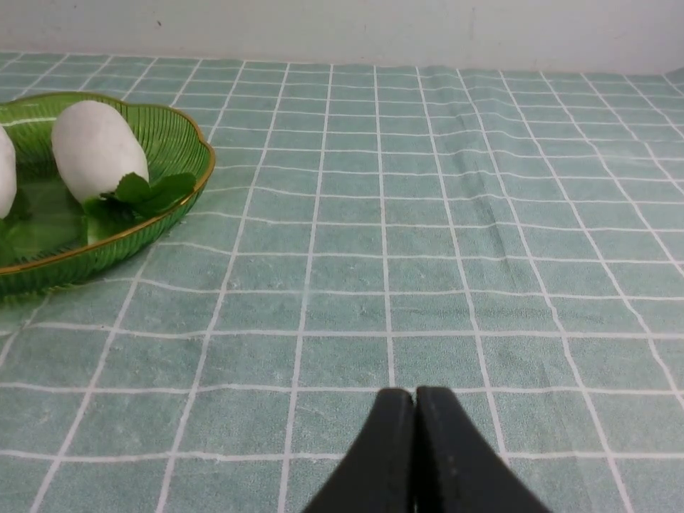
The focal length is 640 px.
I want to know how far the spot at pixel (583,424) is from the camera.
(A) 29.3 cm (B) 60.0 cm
A
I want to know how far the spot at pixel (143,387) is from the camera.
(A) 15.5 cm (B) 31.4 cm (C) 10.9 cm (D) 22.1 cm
B
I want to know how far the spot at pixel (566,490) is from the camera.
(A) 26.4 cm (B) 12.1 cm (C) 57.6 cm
A
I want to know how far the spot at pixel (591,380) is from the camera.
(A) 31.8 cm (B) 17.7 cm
A
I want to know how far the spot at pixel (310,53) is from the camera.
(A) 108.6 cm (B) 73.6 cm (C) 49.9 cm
B
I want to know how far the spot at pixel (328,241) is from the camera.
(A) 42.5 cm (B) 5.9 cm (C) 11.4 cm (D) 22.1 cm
A
